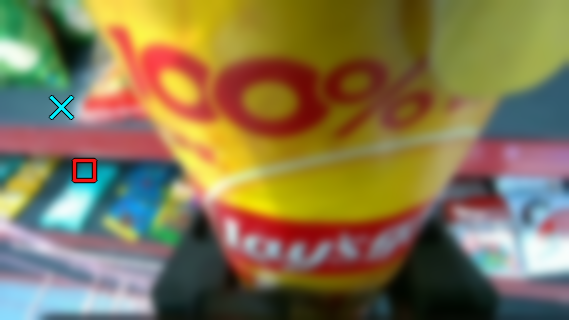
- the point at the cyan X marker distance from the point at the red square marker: 51.9 cm
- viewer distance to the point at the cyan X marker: 41.4 cm
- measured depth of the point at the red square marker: 84.7 cm
